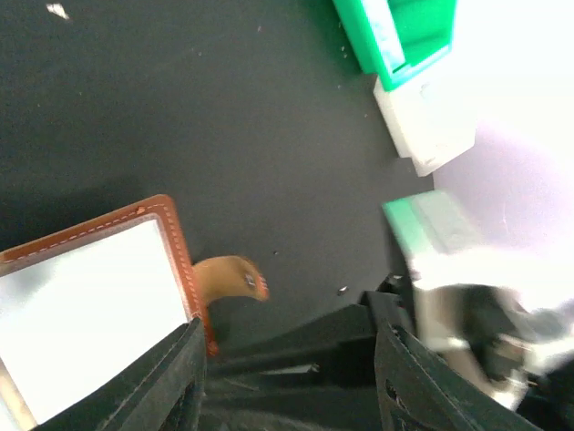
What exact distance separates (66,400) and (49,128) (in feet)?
0.31

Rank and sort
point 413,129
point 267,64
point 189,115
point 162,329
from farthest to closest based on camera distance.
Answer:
point 413,129 > point 267,64 > point 189,115 > point 162,329

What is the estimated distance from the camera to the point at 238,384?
5.99 inches

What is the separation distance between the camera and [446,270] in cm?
9.9

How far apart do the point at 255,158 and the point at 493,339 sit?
15.9cm

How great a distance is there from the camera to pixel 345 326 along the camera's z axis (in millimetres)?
155

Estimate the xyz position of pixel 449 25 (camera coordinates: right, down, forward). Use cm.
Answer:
(15.3, -17.9, 33.4)

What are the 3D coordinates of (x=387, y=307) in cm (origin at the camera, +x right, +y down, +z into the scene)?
(4.6, 4.2, 16.3)

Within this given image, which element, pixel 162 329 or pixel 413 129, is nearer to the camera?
pixel 162 329

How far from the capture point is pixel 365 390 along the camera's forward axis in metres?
0.13

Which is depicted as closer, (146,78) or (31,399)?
(31,399)

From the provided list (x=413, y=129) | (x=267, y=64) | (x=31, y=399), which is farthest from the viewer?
(x=413, y=129)

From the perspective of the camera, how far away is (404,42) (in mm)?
344

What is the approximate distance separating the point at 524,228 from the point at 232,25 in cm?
56.0

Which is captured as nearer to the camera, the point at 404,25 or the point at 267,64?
the point at 267,64

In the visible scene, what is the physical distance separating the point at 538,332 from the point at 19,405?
150 millimetres

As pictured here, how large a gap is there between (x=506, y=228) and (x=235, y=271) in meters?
0.56

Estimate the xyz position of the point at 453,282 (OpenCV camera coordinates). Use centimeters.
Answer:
(4.5, 1.8, 9.6)

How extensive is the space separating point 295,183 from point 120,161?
12.6 centimetres

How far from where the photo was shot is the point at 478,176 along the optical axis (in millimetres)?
577

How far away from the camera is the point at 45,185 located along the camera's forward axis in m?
0.12

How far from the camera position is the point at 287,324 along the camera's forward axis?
0.24m

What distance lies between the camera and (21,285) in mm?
108
